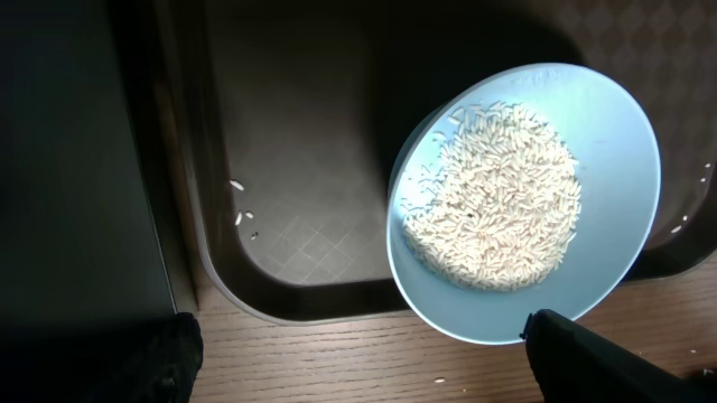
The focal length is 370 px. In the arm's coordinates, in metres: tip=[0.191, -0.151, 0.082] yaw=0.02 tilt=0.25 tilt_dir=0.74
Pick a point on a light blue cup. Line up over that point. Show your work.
Light blue cup: at (588, 106)
Where the gripper would land: (325, 216)
Offset right in the picture ≈ 0.109 m
Offset up in the picture ≈ 0.056 m
Picture right, in the arm's axes = (cos(yaw), sin(yaw)) = (cos(0.02), sin(0.02)) = (1.000, 0.020)
Picture up, in the arm's axes = (-sin(yaw), cos(yaw)) = (-0.020, 1.000)
Move = offset right × picture right + offset up × picture up = 0.109 × (1.000, 0.020) + 0.056 × (-0.020, 1.000) = (0.108, 0.058) m
Target = tip + move = (0.191, -0.151) + (0.108, 0.058) = (0.299, -0.093) m
Distance to move = √(0.108² + 0.058²) = 0.123 m
Already lined up (within 0.02 m)? 0.123 ≥ 0.02, so no
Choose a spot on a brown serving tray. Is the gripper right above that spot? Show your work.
Brown serving tray: at (305, 82)
Where the gripper would land: (325, 216)
Offset right in the picture ≈ -0.008 m
Offset up in the picture ≈ 0.064 m
Picture right, in the arm's axes = (cos(yaw), sin(yaw)) = (cos(0.02), sin(0.02)) = (1.000, 0.020)
Picture up, in the arm's axes = (-sin(yaw), cos(yaw)) = (-0.020, 1.000)
Move = offset right × picture right + offset up × picture up = -0.008 × (1.000, 0.020) + 0.064 × (-0.020, 1.000) = (-0.009, 0.064) m
Target = tip + move = (0.191, -0.151) + (-0.009, 0.064) = (0.182, -0.087) m
Distance to move = √((-0.009)² + 0.064²) = 0.065 m
Lined up (within 0.02 m)? 0.065 ≥ 0.02, so no
